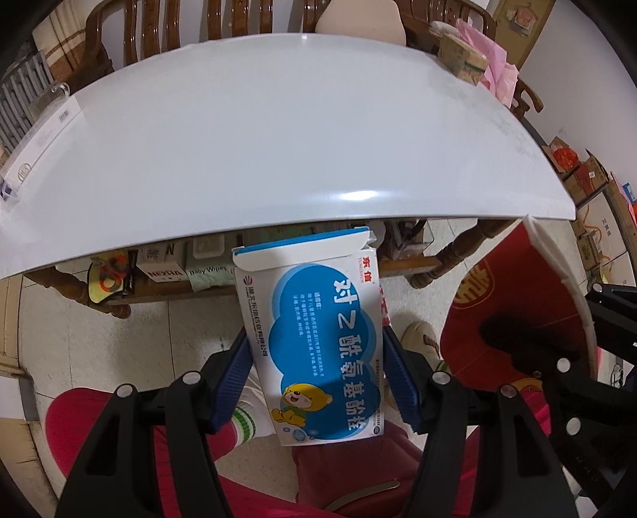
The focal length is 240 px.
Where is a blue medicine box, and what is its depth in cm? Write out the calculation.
Location: (318, 351)
Edge pixels: (251, 351), (382, 329)
Size in the image = √((382 - 251)² + (351 - 329)²) = 133 px
True size ≈ 5.9 cm
Distance = focal length · true size / size in the image = 240 · 5.9 / 133 = 10.6 cm
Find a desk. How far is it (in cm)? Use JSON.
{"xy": [278, 139], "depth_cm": 18.1}
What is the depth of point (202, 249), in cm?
41.9
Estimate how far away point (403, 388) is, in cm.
7.9
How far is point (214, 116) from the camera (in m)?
0.189
